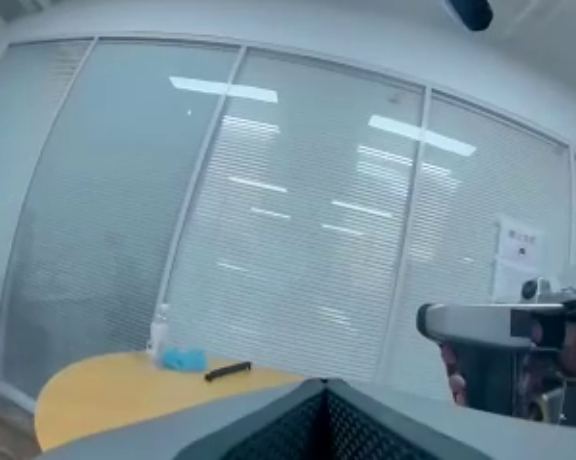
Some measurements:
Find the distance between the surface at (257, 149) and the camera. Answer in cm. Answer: 144.4 centimetres
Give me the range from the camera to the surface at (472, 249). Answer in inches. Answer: 52.2 inches
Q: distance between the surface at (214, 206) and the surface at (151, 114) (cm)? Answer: 67.3 centimetres
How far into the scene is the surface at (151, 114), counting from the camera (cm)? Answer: 149.8 centimetres
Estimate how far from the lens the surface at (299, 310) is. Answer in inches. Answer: 51.5 inches
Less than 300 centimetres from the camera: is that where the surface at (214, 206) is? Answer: yes
